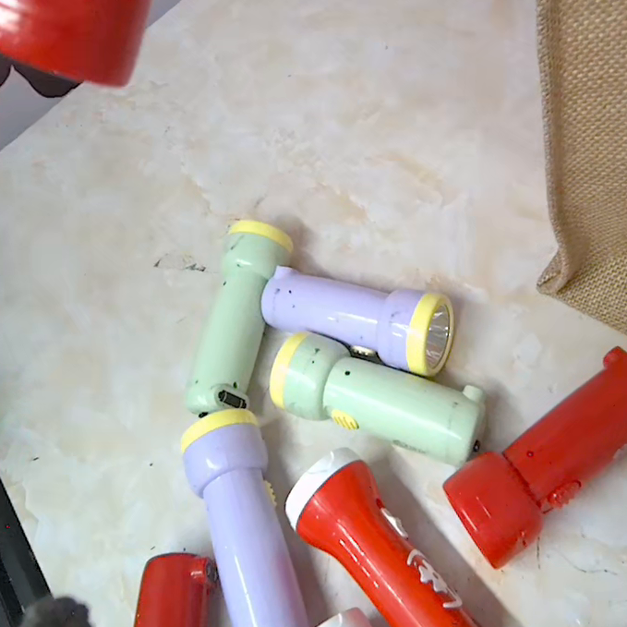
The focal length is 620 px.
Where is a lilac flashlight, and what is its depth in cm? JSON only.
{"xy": [401, 326], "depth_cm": 35.1}
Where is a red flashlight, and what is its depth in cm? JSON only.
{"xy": [505, 488], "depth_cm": 29.7}
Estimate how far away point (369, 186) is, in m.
0.464
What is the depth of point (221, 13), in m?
0.625
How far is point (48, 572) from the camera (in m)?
0.382
